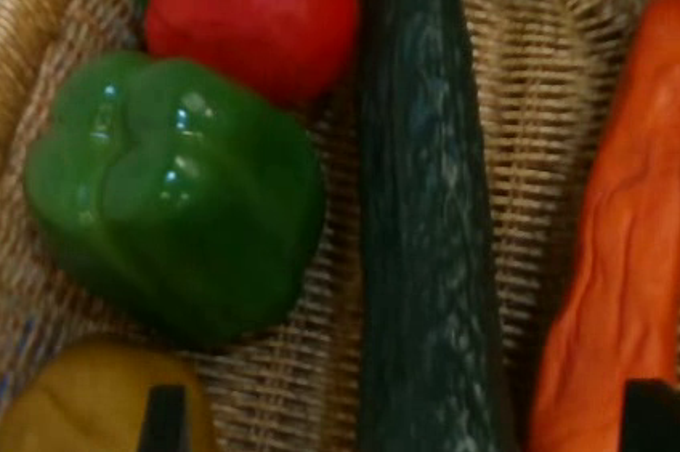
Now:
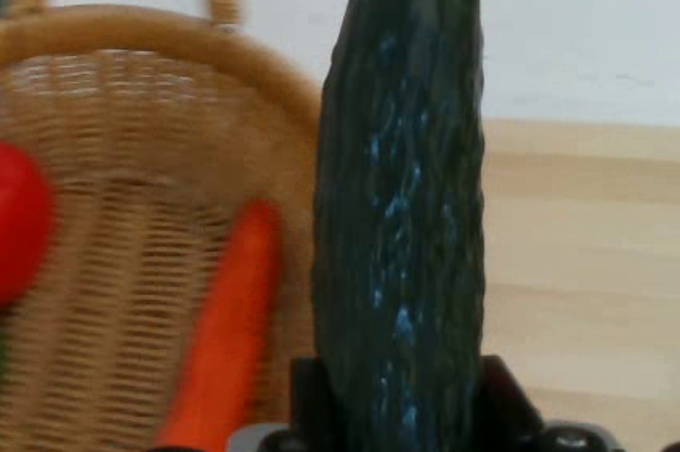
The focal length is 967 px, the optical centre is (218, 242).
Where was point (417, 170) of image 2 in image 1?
out of view
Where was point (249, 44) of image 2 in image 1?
out of view
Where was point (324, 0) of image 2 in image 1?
out of view
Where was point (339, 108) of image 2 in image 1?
moved
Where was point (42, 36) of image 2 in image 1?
out of view
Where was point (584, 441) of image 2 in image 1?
on the gripper
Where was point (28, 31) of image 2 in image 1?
out of view
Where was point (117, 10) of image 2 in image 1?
out of view
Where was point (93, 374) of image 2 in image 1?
hidden
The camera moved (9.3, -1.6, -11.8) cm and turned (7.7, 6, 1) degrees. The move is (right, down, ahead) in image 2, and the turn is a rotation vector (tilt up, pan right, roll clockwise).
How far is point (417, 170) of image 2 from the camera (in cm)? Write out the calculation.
In image 1: out of view, so can't triangulate
Estimated depth ≈ 15.6 cm
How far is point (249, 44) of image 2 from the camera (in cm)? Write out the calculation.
In image 1: out of view, so can't triangulate
Estimated depth ≈ 41.7 cm
